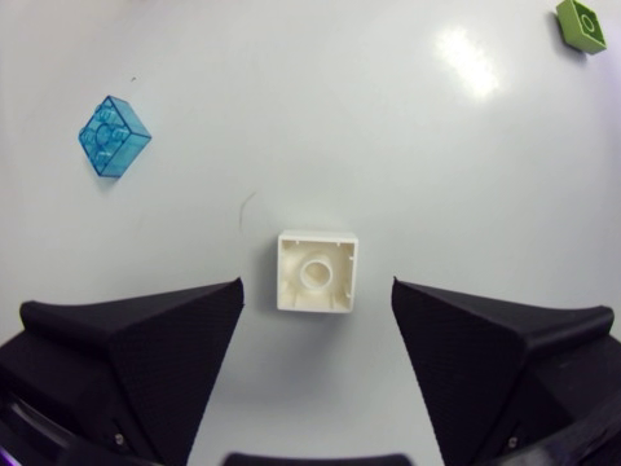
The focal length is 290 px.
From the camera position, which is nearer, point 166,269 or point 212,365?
point 212,365

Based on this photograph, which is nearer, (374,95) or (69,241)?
(374,95)

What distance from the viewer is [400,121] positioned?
12.8 centimetres

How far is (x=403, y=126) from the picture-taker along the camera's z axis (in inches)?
5.04

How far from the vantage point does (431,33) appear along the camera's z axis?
0.119 m

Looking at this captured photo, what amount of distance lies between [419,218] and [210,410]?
17.5cm

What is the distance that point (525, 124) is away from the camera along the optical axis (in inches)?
4.83

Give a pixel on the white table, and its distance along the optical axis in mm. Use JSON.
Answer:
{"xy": [434, 154], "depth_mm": 129}

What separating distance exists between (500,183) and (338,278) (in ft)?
0.321

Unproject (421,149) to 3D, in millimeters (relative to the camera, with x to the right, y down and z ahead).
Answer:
(53, -39, 129)

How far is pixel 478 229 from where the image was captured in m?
0.134

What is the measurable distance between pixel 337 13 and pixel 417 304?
0.463 feet

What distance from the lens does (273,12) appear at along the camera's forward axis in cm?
12.2

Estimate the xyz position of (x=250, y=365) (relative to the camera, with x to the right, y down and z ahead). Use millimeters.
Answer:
(-34, 76, 152)

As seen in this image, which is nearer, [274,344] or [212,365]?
[212,365]

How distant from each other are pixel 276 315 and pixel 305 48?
136 mm

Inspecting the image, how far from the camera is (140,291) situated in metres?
0.150

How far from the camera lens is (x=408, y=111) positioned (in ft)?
0.416
